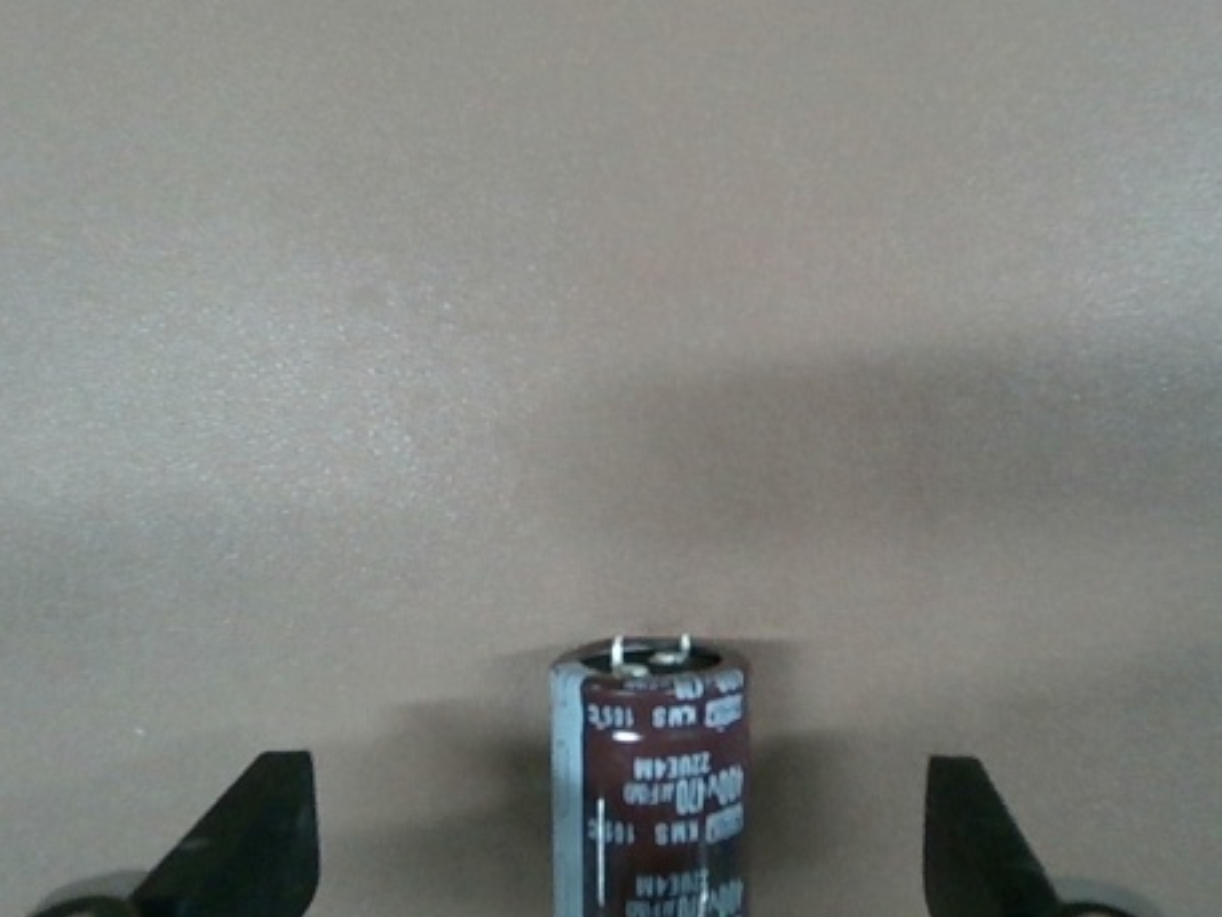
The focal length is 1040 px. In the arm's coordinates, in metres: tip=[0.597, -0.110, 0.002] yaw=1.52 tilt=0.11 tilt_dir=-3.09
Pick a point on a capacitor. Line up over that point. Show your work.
Capacitor: pixel (651, 709)
Spot straight below the gripper: (619, 812)
Error right in the image ≈ 0.006 m
Error up in the image ≈ 0.022 m
Image right, in the arm's axes = (cos(yaw), sin(yaw)) = (cos(1.52), sin(1.52)) = (0.051, 0.999)
Image up, in the arm's axes = (-sin(yaw), cos(yaw)) = (-0.999, 0.051)
Move = error right × image right + error up × image up = 0.006 × (0.051, 0.999) + 0.022 × (-0.999, 0.051) = (-0.022, 0.007) m
Goal = tip + move = (0.597, -0.110) + (-0.022, 0.007) = (0.575, -0.103) m
Length of the move = √((-0.022)² + 0.007²) = 0.023 m
Lined up to begin with (within 0.02 m)? 0.023 ≥ 0.02, so no
